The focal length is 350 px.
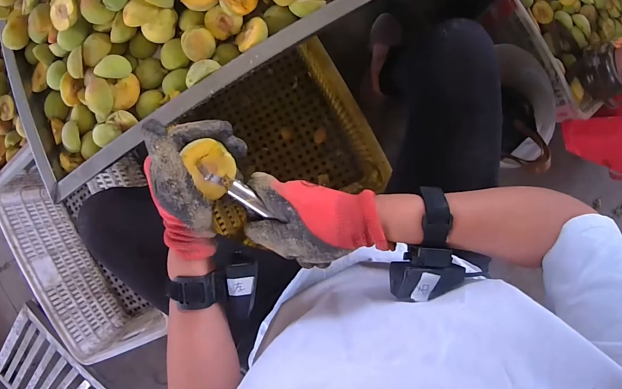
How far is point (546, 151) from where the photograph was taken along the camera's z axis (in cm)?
61.2

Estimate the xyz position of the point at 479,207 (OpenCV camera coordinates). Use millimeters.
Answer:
(154, 15, 290)

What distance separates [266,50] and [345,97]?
224 millimetres

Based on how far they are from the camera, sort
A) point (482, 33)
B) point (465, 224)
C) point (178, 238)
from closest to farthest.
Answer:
point (465, 224)
point (178, 238)
point (482, 33)

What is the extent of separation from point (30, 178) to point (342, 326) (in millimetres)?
939

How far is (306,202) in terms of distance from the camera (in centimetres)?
31.2

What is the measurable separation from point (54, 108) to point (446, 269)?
63.0 cm

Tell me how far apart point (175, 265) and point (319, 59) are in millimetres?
468

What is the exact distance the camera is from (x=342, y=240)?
0.301 meters

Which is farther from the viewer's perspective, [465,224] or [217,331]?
[217,331]

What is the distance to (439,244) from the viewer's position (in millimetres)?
290

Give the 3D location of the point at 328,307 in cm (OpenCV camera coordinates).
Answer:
(2.0, 11.6, 34.5)

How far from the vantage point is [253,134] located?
2.891 ft

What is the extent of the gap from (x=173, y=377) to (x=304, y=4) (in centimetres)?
49.9

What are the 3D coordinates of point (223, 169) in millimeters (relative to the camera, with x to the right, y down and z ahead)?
(-86, -25, 336)

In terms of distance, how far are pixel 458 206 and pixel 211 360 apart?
28.5 centimetres

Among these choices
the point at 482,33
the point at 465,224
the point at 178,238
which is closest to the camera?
the point at 465,224

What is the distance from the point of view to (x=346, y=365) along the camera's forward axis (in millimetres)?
249

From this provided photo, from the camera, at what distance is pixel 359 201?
31.4 centimetres

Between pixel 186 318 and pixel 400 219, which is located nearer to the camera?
pixel 400 219

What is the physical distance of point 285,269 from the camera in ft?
1.583

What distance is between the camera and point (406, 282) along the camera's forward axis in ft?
0.954

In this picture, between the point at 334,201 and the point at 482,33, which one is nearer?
the point at 334,201
